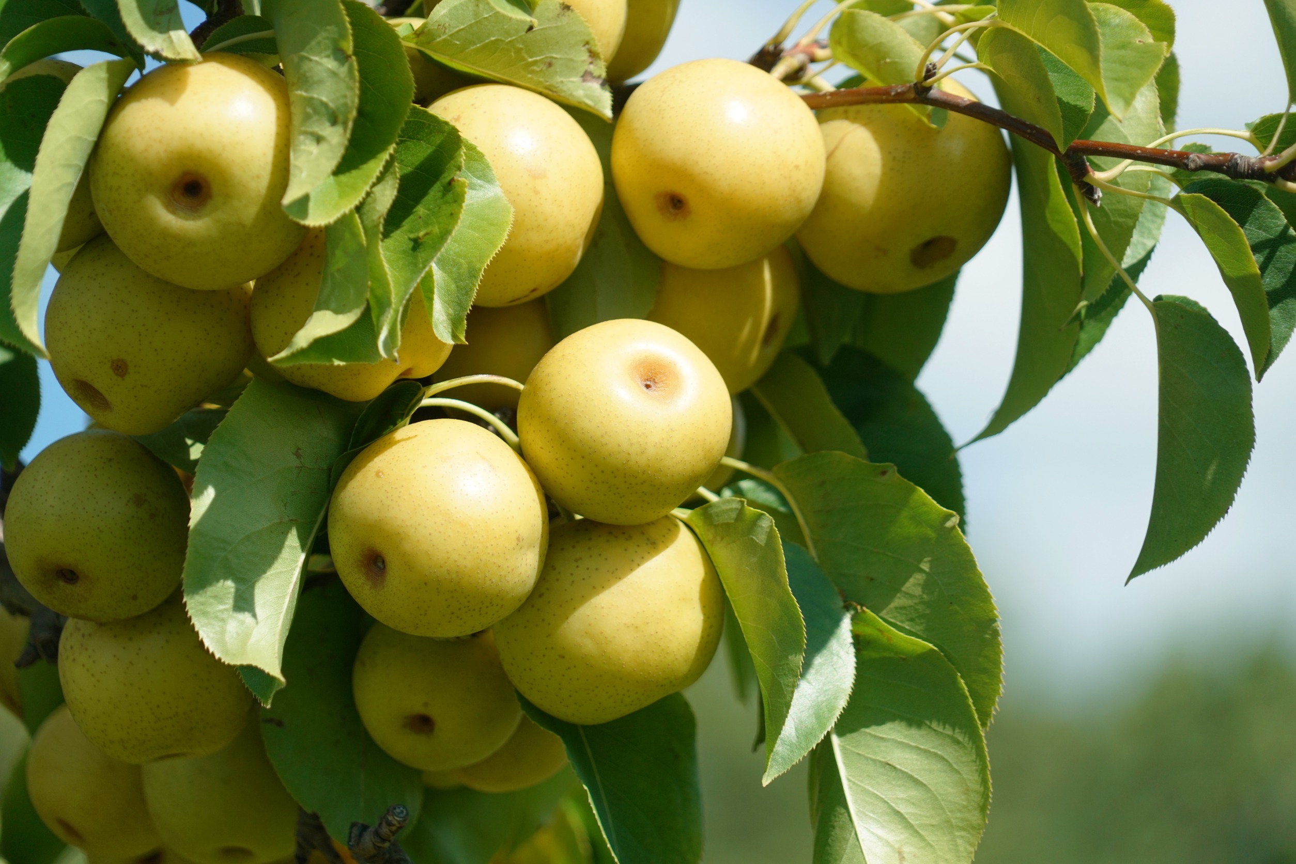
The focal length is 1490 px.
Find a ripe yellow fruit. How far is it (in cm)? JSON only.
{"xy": [198, 172], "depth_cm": 40.9}
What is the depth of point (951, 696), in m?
0.48
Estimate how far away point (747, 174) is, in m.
0.49
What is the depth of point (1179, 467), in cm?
48.9
